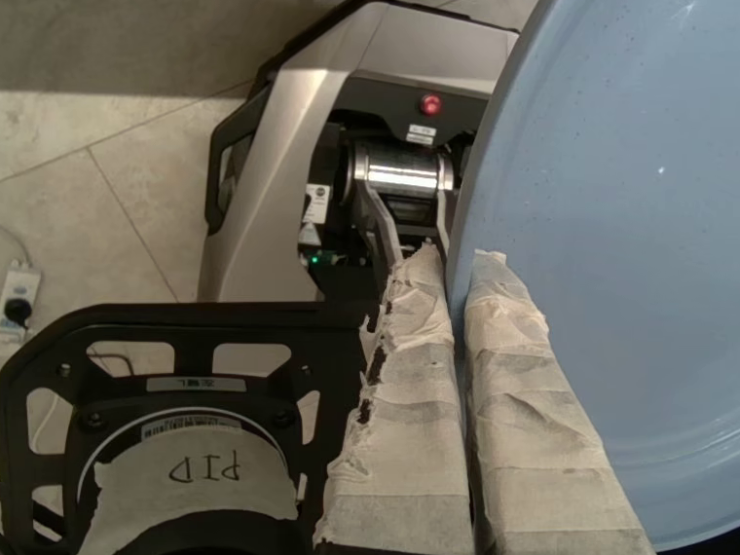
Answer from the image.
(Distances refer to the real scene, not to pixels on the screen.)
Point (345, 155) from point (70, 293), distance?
57.0 centimetres
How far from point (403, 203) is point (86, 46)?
54.0 centimetres
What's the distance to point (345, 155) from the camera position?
97.1 centimetres
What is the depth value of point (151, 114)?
106.2 centimetres
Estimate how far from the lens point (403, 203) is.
97.7 centimetres
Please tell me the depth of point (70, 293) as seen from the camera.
115.1 centimetres
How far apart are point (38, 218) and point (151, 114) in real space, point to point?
26.1 centimetres
